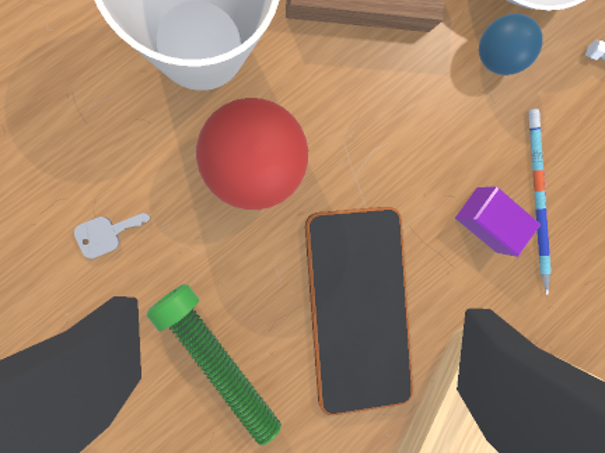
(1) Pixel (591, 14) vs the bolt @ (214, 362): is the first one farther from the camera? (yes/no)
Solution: Yes
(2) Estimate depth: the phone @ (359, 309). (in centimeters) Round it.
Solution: 30 cm
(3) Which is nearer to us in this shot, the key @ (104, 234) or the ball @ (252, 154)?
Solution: The ball
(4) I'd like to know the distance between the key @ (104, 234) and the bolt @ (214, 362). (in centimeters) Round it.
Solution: 11 cm
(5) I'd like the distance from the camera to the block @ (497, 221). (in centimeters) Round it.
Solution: 30 cm
